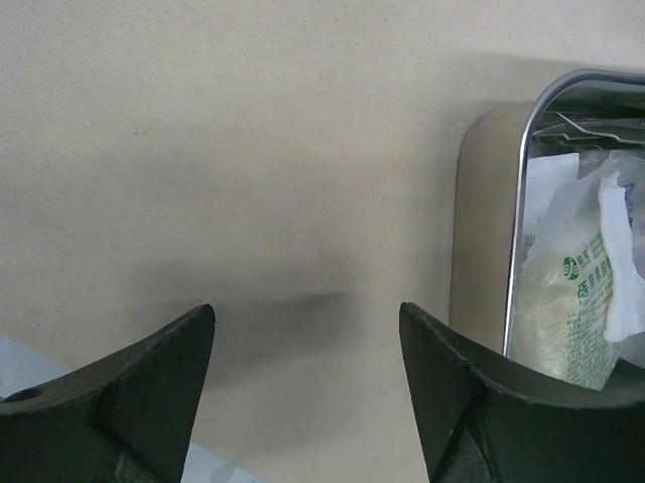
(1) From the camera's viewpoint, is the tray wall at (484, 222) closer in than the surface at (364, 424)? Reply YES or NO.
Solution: YES
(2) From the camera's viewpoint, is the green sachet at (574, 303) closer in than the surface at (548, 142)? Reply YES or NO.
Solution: YES
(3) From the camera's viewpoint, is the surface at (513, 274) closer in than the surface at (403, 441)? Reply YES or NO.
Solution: YES
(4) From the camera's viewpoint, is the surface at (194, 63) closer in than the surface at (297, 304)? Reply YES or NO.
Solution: YES
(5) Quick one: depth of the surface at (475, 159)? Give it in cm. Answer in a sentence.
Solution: Looking through the camera, the surface at (475, 159) is about 16.5 centimeters away.
